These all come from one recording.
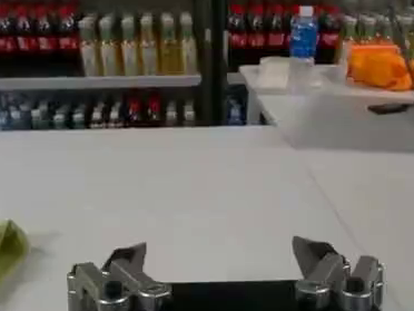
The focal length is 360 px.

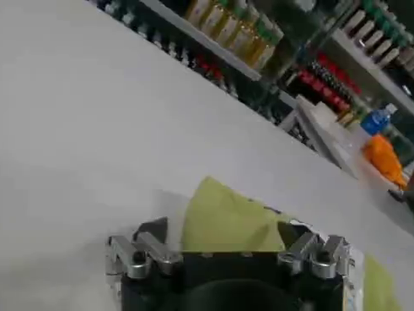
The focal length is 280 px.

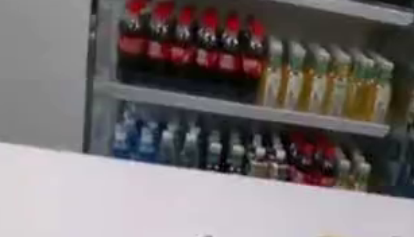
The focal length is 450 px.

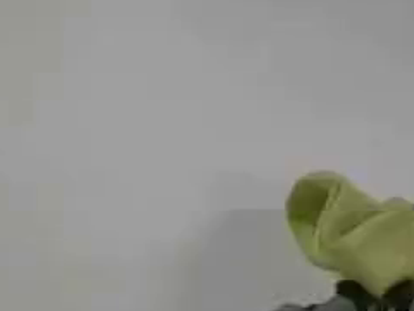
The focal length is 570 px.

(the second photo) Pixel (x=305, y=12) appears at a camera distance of 116 cm.
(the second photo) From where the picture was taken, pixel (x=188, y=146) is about 32 cm away.
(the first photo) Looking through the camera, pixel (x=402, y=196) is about 48 cm away.
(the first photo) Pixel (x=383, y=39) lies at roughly 143 cm from the camera.
